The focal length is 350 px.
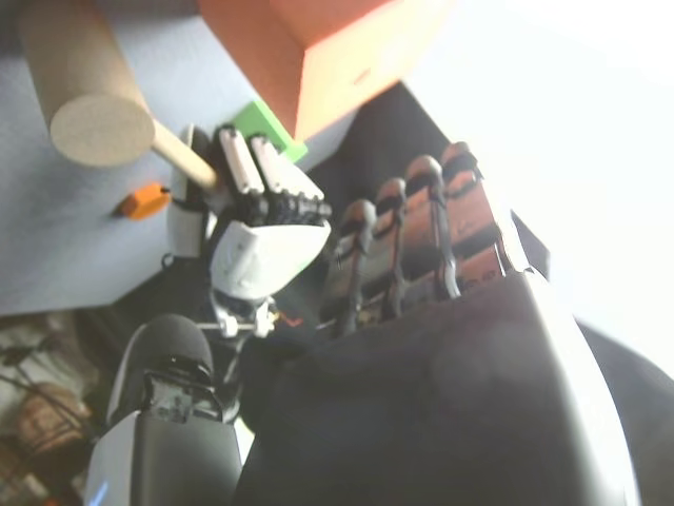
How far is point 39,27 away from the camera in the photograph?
0.456ft

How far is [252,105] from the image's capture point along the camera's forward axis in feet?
1.224

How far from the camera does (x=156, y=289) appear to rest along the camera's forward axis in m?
0.820

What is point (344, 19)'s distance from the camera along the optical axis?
0.448ft

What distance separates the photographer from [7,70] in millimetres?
169

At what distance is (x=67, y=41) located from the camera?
5.25 inches
